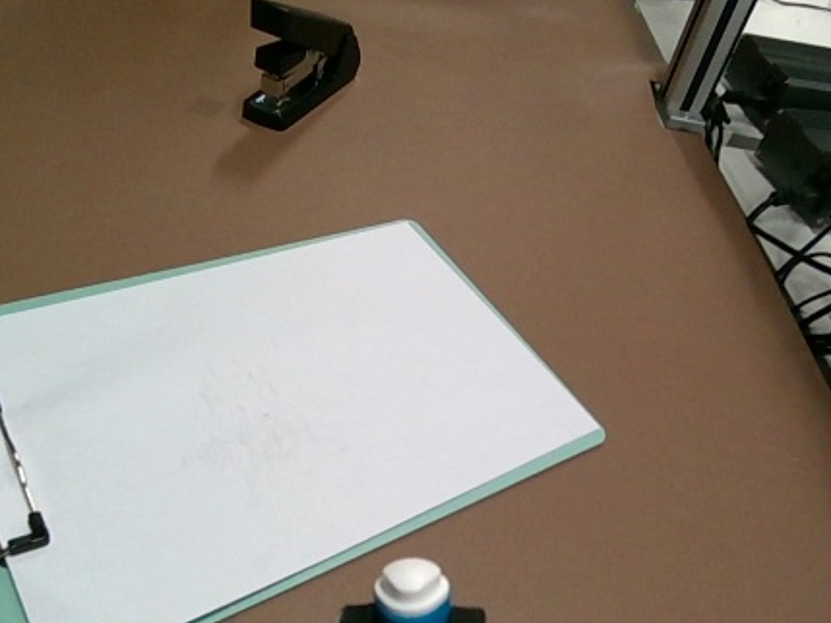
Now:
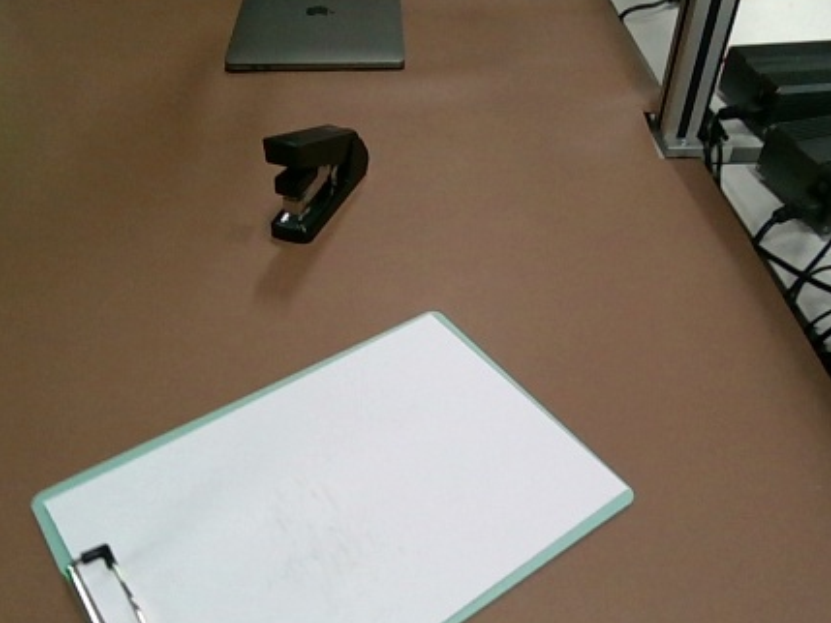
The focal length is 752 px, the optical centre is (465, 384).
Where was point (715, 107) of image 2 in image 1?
[721, 90]
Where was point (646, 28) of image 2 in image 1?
[656, 10]
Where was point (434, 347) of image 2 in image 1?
[407, 254]
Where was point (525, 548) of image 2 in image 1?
[483, 470]
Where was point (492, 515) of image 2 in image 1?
[450, 431]
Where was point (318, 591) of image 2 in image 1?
[240, 478]
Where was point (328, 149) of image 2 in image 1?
[320, 33]
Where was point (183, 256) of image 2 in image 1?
[138, 116]
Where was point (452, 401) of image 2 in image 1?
[419, 310]
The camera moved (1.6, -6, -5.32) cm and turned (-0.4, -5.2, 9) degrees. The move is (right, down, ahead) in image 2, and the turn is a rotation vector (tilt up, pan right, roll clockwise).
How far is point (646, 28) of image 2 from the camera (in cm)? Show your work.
In image 1: (656, 10)
Lens distortion: small
Corrected for the turn = (656, 10) rotated by (0.4, 5.2, -9) degrees = (667, -37)
Shift in y = -37 - 28 = -65 px
Pixels from centre = -37 - 384 = -421 px
Depth = (focal length * move down - pixels from centre * move ahead) / shift = (752 * (-6) - (-421) * (-5.32)) / (-65) = (-4512 - 2239.72) / (-65) = -6751.72 / (-65) = 103.9 cm
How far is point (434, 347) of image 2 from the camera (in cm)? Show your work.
In image 1: (407, 254)
Lens distortion: small
Corrected for the turn = (407, 254) rotated by (0.4, 5.2, -9) degrees = (455, 254)
Shift in y = 254 - 347 = -93 px
Pixels from centre = 254 - 384 = -130 px
Depth = (focal length * move down - pixels from centre * move ahead) / shift = (752 * (-6) - (-130) * (-5.32)) / (-93) = (-4512 - 691.6) / (-93) = -5203.6 / (-93) = 56.0 cm
